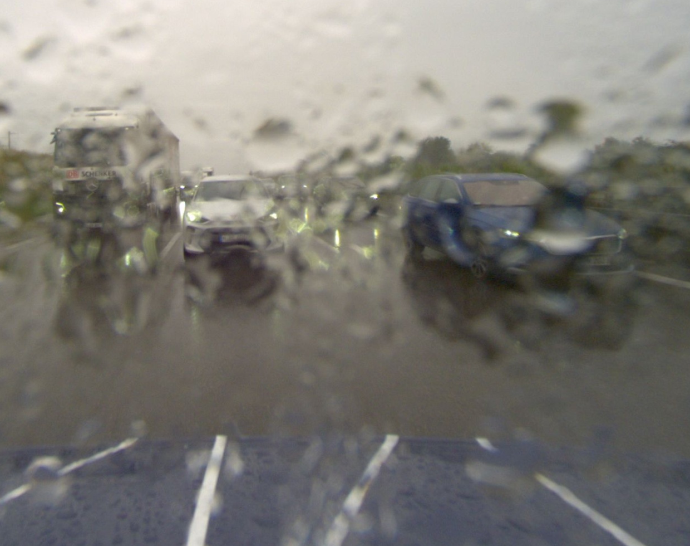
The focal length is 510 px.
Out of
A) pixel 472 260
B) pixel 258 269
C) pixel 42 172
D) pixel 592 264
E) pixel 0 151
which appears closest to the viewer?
pixel 592 264

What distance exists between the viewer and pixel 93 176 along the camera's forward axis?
12.7 metres

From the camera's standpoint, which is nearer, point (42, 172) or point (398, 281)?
point (398, 281)

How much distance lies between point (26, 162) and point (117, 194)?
91.0 ft

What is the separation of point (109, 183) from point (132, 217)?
1.15 metres

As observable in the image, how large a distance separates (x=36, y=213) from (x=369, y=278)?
64.4ft

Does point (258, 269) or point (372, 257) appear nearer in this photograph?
point (258, 269)

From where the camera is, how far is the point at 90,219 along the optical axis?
1299 centimetres

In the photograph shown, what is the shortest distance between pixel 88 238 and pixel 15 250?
221 centimetres

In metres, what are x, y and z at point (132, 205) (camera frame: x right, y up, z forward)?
(-6.03, 1.79, 13.33)

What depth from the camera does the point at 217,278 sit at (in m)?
8.38

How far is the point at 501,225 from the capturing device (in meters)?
7.51

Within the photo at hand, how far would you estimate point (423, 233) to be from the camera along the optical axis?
9.34 metres

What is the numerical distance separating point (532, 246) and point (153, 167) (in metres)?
13.0

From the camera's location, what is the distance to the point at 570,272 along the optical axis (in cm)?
712

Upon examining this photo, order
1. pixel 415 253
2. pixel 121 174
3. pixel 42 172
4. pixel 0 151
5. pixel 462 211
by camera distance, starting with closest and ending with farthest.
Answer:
pixel 462 211 → pixel 415 253 → pixel 121 174 → pixel 0 151 → pixel 42 172

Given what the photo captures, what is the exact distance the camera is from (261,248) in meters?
9.05

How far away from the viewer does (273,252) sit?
364 inches

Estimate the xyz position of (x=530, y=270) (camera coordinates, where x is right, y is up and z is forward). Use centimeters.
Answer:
(216, 9, 712)

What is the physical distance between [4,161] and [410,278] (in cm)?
3447

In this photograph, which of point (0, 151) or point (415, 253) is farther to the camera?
point (0, 151)

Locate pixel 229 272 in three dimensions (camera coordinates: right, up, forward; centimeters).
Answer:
(-196, -1, 835)

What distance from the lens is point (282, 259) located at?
10021 millimetres
